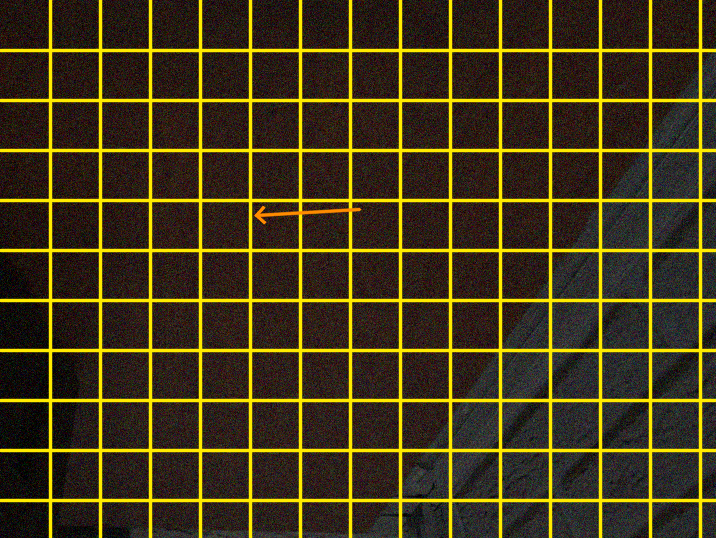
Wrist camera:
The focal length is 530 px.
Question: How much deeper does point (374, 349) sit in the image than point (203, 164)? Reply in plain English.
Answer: Around 99 millimeters deeper.

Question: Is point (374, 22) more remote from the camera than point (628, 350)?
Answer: no

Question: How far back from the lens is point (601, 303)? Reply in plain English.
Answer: Estimated at 334 millimeters.

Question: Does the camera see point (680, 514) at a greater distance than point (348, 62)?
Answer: yes

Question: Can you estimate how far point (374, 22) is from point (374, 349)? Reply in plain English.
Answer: Straight line: 163 millimeters.

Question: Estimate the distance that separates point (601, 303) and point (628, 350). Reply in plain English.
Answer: Just about 28 millimeters.

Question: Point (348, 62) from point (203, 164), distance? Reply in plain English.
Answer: It's about 63 millimeters.

